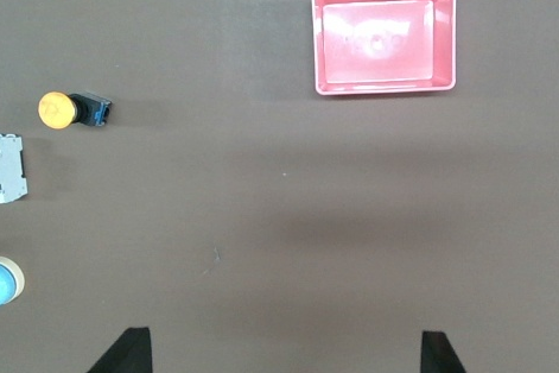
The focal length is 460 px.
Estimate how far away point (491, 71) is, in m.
0.532
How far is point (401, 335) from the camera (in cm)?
60.4
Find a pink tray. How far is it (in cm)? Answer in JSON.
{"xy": [385, 33], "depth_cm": 52.4}
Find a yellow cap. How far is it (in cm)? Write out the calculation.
Pixel: (58, 111)
Edges: (43, 96), (69, 122)
Apparent span = sqrt((69 - 43)^2 + (122 - 96)^2) = 37 px
Real span ≈ 3.8 cm
Depth = focal length * real span / apparent span = 460 * 3.8 / 37 = 47.2 cm
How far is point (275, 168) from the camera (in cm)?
56.3
